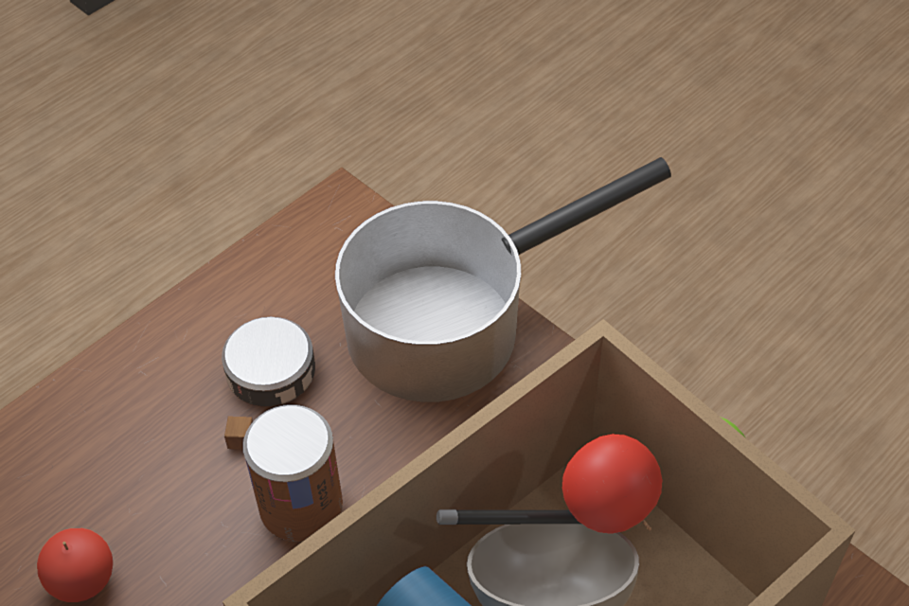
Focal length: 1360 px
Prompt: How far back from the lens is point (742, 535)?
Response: 1.101 meters

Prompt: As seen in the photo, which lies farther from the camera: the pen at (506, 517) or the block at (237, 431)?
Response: the block

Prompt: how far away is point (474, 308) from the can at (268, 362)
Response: 0.212 meters

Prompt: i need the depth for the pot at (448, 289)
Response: 1.348 meters

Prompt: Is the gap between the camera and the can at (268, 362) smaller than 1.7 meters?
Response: yes

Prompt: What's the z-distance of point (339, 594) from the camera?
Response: 1.060 meters

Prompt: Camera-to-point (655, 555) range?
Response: 1.165 meters

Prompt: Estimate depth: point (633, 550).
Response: 1.034 meters

